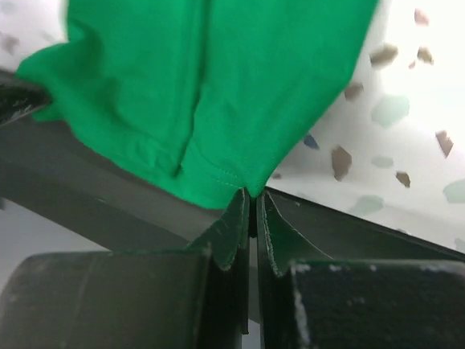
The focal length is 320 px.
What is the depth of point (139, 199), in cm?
25.3
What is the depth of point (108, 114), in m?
0.211
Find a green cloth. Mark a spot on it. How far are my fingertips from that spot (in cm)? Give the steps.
Where the fingertips would meet: pixel (254, 199), depth ~ 14.9 cm
Green cloth: pixel (194, 71), depth ~ 19.5 cm
Ahead = object depth - fingertip depth = 19.5 - 14.9 = 4.6 cm
Right of the fingertips ~ -3.7 cm
Down from the fingertips ~ -7.3 cm
Distance = sqrt(ahead**2 + right**2 + down**2) = sqrt(4.6**2 + (-3.7)**2 + (-7.3)**2) = 9.4 cm
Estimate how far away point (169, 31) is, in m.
0.193
